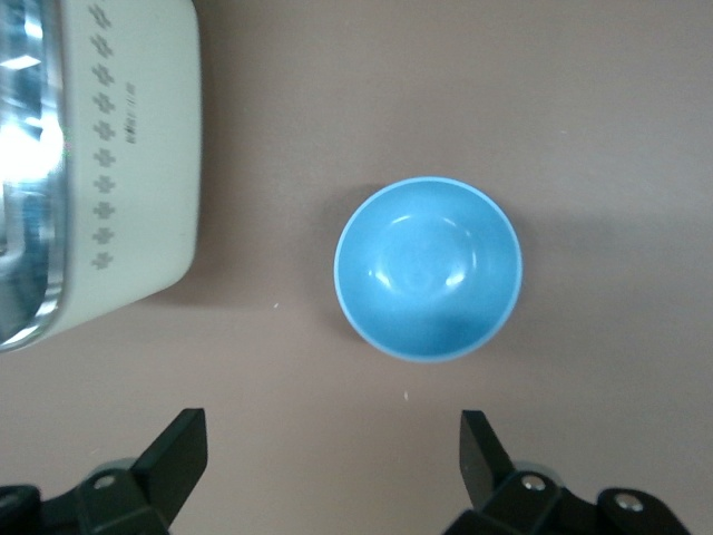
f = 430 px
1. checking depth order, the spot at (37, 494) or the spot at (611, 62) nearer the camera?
The spot at (37, 494)
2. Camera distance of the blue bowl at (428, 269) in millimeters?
347 millimetres
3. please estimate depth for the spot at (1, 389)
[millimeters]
391 millimetres
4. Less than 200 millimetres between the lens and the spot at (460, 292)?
No
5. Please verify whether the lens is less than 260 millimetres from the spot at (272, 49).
No
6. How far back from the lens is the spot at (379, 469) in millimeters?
394 millimetres
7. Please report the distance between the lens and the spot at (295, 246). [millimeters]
367 millimetres
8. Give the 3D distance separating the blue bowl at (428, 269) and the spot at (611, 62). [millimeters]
218 millimetres
